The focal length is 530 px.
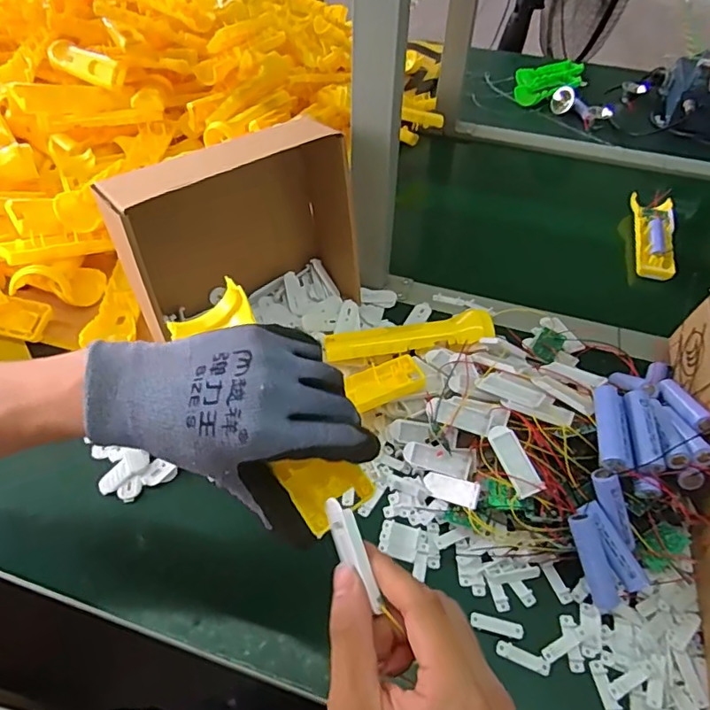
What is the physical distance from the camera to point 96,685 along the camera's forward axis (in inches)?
25.90

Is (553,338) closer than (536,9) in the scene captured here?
Yes

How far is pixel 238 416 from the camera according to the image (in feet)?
0.865

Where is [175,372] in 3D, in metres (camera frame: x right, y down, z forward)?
(-0.094, 0.009, 0.280)

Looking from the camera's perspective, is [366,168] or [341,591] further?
[366,168]

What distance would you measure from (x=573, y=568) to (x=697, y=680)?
9.8 cm

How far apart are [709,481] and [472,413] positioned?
179mm

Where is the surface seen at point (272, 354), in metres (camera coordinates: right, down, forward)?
(-0.044, 0.000, 0.283)

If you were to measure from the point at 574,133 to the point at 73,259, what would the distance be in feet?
2.540

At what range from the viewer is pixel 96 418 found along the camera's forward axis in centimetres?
28.2

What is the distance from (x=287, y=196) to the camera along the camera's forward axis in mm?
542

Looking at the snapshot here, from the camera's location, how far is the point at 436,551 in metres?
0.426

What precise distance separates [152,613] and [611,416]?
0.389 meters

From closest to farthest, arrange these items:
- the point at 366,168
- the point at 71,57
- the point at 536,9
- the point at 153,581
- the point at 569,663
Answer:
the point at 569,663 → the point at 153,581 → the point at 366,168 → the point at 71,57 → the point at 536,9

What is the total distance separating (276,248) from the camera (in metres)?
0.576

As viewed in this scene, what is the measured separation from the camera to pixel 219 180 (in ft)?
1.735

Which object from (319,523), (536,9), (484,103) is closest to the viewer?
(319,523)

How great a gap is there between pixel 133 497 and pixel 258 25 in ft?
2.420

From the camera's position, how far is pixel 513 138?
0.874 m

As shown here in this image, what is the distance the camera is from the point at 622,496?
397mm

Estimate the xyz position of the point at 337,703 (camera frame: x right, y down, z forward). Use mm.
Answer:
(-7, 149, 229)

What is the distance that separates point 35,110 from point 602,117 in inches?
33.80

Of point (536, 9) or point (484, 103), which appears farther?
point (536, 9)
